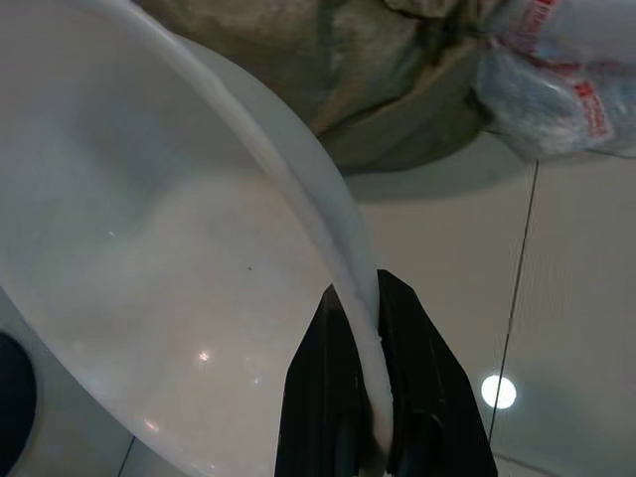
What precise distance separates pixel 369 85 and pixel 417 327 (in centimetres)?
48.1

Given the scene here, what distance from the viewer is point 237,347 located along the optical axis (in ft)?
0.50

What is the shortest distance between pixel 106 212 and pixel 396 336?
122mm

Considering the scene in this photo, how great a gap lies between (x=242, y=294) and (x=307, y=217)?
0.09m

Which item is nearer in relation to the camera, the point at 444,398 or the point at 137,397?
the point at 444,398

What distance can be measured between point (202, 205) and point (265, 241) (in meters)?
0.03

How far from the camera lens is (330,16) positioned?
474 mm

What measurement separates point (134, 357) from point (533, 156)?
786 mm

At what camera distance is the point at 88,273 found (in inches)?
6.18

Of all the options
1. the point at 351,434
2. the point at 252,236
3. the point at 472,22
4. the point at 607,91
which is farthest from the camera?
the point at 607,91

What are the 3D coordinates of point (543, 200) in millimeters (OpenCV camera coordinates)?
(424, -64, 755)

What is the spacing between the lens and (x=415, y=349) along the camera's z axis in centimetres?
6.9

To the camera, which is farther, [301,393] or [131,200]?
[131,200]

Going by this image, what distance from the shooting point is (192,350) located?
0.521ft

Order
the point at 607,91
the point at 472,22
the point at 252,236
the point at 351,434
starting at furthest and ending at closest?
1. the point at 607,91
2. the point at 472,22
3. the point at 252,236
4. the point at 351,434

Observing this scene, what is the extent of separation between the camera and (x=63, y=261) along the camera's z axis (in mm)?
153

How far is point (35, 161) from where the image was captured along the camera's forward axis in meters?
0.14

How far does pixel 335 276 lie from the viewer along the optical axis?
0.215 ft

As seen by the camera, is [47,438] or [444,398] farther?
[47,438]

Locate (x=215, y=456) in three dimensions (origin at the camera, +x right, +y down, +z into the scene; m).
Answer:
(-0.036, 0.080, 0.145)

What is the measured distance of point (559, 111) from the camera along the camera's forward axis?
0.71 metres

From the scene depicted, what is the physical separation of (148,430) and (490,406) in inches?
25.42

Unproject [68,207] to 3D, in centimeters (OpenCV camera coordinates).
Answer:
(-8.9, -1.0, 14.5)
